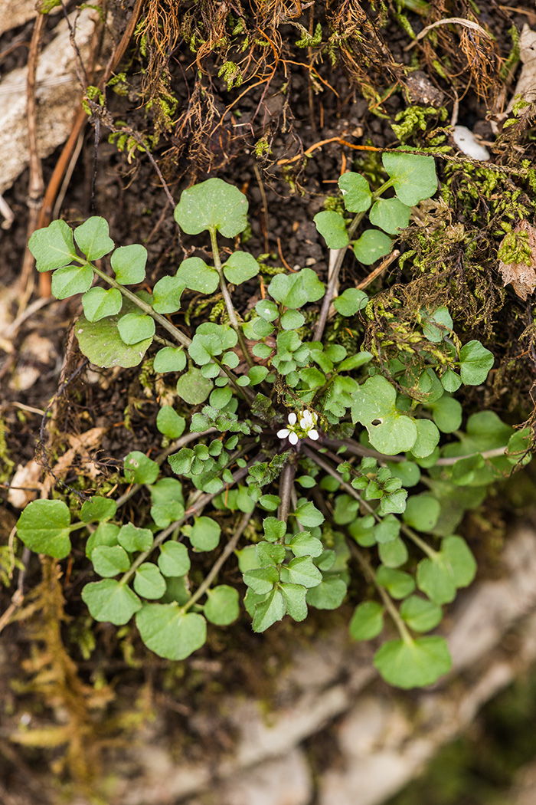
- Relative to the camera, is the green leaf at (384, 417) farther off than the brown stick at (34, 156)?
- no
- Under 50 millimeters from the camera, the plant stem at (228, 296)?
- no
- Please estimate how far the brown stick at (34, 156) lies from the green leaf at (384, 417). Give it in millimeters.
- 100 millimeters
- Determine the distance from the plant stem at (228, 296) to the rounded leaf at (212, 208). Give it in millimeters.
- 17 millimeters
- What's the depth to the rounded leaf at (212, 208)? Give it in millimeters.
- 112 millimeters
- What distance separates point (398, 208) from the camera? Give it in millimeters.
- 109 millimeters
